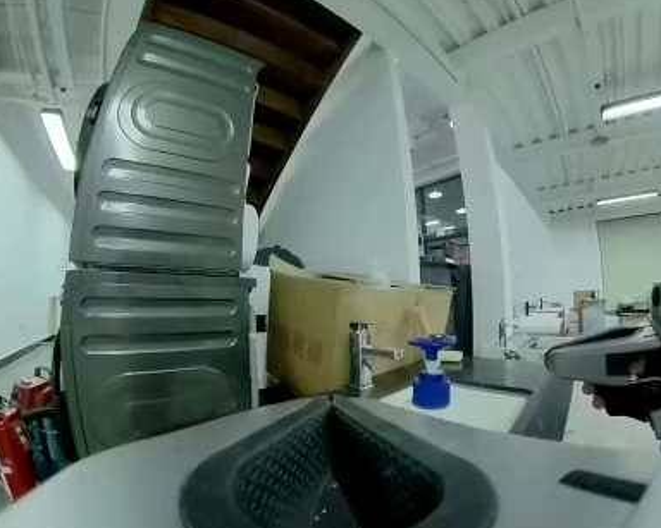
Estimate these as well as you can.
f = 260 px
Query: How far does the surface at (477, 188) lie from the point of view of this shot, in meters? Reply in plain English.
Result: Around 1.73 m.
Query: For this photo, is the surface at (260, 133) or the surface at (312, 36) closer to the camera? Reply in plain English.
Result: The surface at (312, 36).
Query: Tell me the distance between the surface at (260, 133) and the surface at (477, 188). I need it in meters. Reply in plain English.
Result: Around 1.64 m.
Query: Tell me if the surface at (148, 217) is nearer to the camera than 1 m. Reply YES or NO.
Result: YES
Query: Compared with the surface at (200, 222), is the surface at (288, 257) closer to the camera? Reply YES or NO.
Result: NO
Query: Find the real distance, not the image one, between the surface at (312, 36) and the surface at (148, 217). I need it in meters. Reply in plain English.
Result: About 1.54 m.
Query: distance the surface at (200, 222) and the surface at (513, 176)
I need it in meters. Reply in plain English.
Result: Around 4.03 m.
